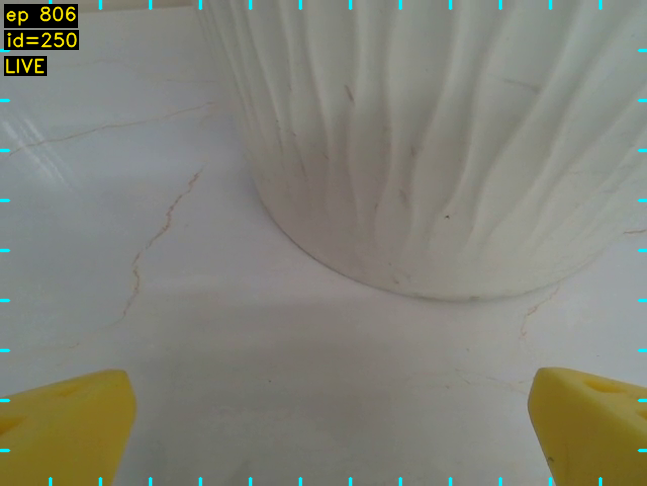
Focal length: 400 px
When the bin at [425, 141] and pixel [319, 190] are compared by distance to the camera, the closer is the bin at [425, 141].
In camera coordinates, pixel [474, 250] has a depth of 0.147m.
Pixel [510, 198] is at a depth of 0.119m.
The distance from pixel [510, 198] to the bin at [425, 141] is 0.036m.
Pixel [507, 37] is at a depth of 0.077m.
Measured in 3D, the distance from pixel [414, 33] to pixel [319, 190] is 0.071m.
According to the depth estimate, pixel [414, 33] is 0.081m from the camera.
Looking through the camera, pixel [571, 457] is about 0.082m away.
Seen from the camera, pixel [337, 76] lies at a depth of 0.098m.
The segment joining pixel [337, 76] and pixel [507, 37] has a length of 0.039m.
